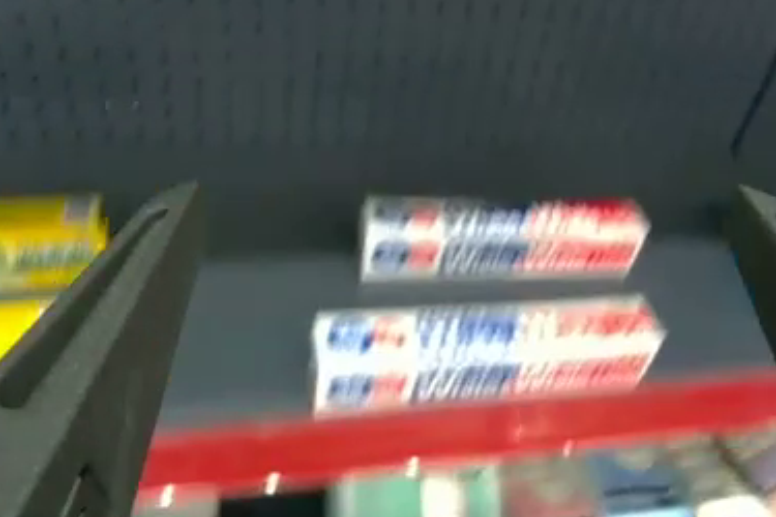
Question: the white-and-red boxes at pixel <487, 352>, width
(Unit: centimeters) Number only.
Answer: 5.5

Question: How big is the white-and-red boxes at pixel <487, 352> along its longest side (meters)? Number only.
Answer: 0.212

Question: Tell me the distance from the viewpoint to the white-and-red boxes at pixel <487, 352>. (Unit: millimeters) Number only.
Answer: 386

